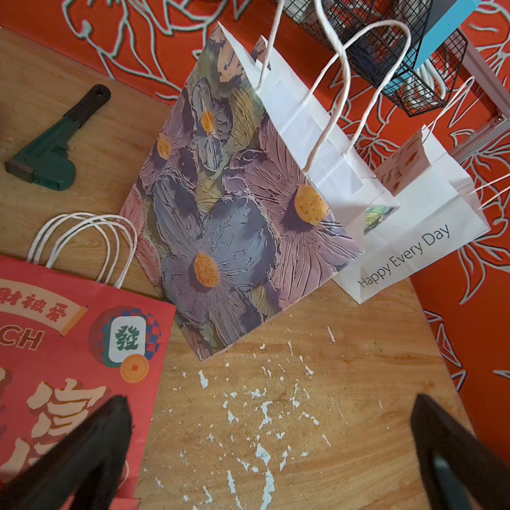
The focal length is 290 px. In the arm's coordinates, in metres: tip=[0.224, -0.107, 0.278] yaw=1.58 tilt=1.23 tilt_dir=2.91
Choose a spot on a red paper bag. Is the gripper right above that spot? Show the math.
Red paper bag: pixel (1, 353)
Spot straight below the gripper: (109, 463)
Gap right in the picture ≈ -0.114 m
Gap up in the picture ≈ 0.070 m
Picture right, in the arm's axes = (cos(yaw), sin(yaw)) = (cos(1.58), sin(1.58)) = (-0.009, 1.000)
Picture up, in the arm's axes = (-sin(yaw), cos(yaw)) = (-1.000, -0.009)
Move = gap right · picture right + gap up · picture up = -0.114 · (-0.009, 1.000) + 0.070 · (-1.000, -0.009) = (-0.069, -0.115) m
Target = tip + move = (0.224, -0.107) + (-0.069, -0.115) = (0.155, -0.222) m
Distance to move = √((-0.069)² + (-0.115)²) = 0.134 m
Lined up (within 0.02 m)? 0.134 ≥ 0.02, so no
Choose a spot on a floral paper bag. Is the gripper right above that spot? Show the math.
Floral paper bag: pixel (231, 211)
Spot straight below the gripper: (109, 463)
Gap right in the picture ≈ 0.013 m
Gap up in the picture ≈ 0.163 m
Picture right, in the arm's axes = (cos(yaw), sin(yaw)) = (cos(1.58), sin(1.58)) = (-0.009, 1.000)
Picture up, in the arm's axes = (-sin(yaw), cos(yaw)) = (-1.000, -0.009)
Move = gap right · picture right + gap up · picture up = 0.013 · (-0.009, 1.000) + 0.163 · (-1.000, -0.009) = (-0.163, 0.012) m
Target = tip + move = (0.224, -0.107) + (-0.163, 0.012) = (0.061, -0.095) m
Distance to move = √((-0.163)² + 0.012²) = 0.163 m
Lined up (within 0.02 m)? 0.163 ≥ 0.02, so no
